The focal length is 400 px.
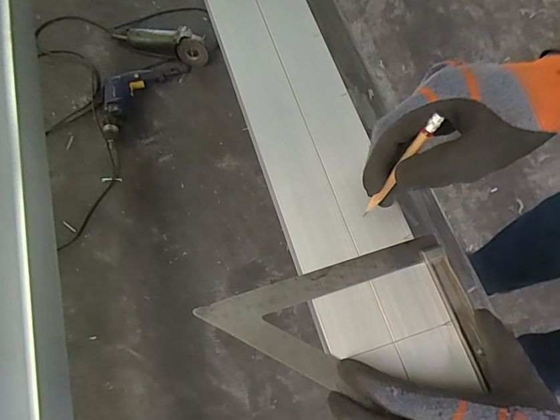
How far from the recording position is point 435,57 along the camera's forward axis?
1229mm

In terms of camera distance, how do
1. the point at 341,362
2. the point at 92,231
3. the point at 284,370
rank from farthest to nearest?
the point at 92,231 → the point at 284,370 → the point at 341,362

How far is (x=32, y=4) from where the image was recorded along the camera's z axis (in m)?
1.23

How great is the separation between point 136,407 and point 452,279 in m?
0.85

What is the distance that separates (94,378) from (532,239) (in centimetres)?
96.4

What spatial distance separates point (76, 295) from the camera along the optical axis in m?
1.02

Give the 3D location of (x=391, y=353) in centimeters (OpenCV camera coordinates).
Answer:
(8.8, 11.2, 31.6)

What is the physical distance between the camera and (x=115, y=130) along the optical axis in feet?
3.69

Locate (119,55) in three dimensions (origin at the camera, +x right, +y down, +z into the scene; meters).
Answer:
(-0.499, -0.481, 1.257)

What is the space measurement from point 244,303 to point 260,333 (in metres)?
0.03

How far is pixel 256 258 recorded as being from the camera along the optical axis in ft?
3.42

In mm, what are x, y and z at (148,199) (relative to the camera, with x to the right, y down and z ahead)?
(-358, -28, 1102)

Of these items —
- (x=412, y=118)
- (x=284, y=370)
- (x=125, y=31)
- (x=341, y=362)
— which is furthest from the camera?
(x=125, y=31)

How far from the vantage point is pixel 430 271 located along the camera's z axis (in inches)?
13.23

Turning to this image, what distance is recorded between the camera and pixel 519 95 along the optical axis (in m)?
0.26

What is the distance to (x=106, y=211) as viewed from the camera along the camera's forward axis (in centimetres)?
108.8

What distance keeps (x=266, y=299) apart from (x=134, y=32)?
117.4 centimetres

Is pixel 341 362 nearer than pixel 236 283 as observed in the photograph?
Yes

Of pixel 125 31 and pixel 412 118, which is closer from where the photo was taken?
pixel 412 118

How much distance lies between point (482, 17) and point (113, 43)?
1.15 m

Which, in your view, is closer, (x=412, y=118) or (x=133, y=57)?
(x=412, y=118)

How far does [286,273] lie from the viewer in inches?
40.46

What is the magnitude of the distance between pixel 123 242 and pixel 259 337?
83.5 centimetres
